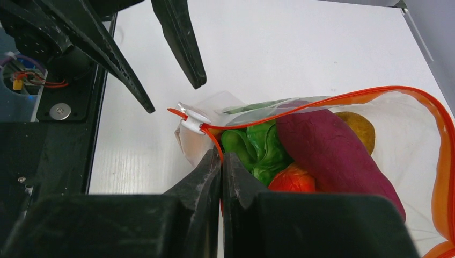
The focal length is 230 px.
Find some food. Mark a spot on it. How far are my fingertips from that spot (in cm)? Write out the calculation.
Where the fingertips would meet: pixel (221, 156), depth ≈ 14.9 cm
Food: pixel (324, 147), depth ≈ 16.3 cm
Ahead = object depth - fingertip depth = 16.3 - 14.9 = 1.4 cm
Right of the fingertips ≈ 7.3 cm
Down from the fingertips ≈ -0.4 cm
Straight-line distance = sqrt(ahead^2 + right^2 + down^2) = sqrt(1.4^2 + 7.3^2 + (-0.4)^2) = 7.4 cm
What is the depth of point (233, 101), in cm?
41.9
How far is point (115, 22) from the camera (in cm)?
44.9
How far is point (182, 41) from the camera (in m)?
0.129
